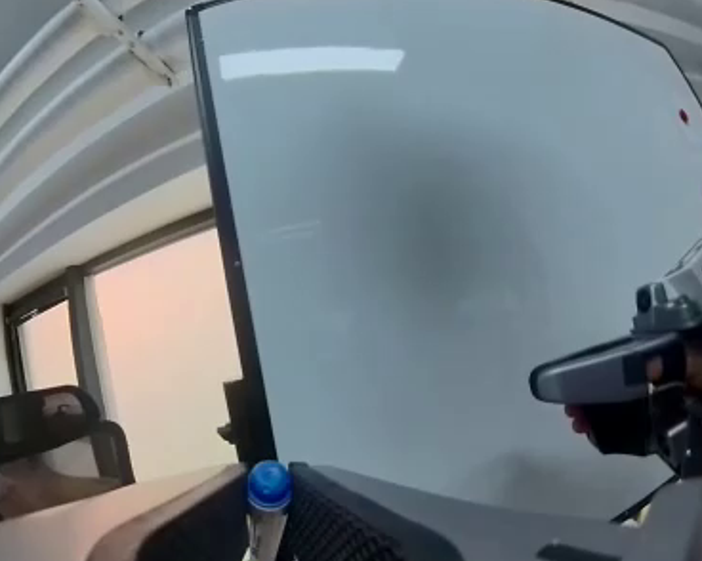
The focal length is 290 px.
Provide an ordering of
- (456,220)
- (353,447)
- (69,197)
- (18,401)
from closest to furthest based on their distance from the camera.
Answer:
(353,447)
(456,220)
(18,401)
(69,197)

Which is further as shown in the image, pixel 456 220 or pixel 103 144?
pixel 103 144

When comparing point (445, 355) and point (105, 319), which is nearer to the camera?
point (445, 355)

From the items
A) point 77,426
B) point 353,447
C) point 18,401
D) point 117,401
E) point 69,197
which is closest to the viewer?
point 353,447

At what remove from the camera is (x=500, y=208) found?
317mm

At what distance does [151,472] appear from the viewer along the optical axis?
38.48 inches

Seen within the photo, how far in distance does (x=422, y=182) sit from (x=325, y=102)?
0.459ft

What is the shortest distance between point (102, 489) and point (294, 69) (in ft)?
3.654

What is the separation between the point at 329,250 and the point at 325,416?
0.161 m

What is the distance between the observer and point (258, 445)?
24.0 centimetres

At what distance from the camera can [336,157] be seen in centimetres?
30.3

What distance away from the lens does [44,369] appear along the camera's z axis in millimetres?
1044

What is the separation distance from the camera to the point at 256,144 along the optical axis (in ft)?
0.970

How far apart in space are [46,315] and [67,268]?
17.09 inches

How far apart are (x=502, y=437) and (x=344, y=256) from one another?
250 mm

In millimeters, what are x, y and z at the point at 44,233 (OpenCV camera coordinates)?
(-1348, -287, 847)

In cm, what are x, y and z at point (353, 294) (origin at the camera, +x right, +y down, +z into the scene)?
(0.3, 1.3, 28.1)

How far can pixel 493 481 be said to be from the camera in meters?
0.269

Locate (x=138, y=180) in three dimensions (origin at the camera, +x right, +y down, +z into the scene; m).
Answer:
(-0.742, -0.404, 0.855)

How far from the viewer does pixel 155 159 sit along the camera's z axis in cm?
86.4

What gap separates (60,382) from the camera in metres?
1.029

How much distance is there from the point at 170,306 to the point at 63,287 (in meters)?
0.754

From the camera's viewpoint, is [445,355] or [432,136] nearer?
[445,355]
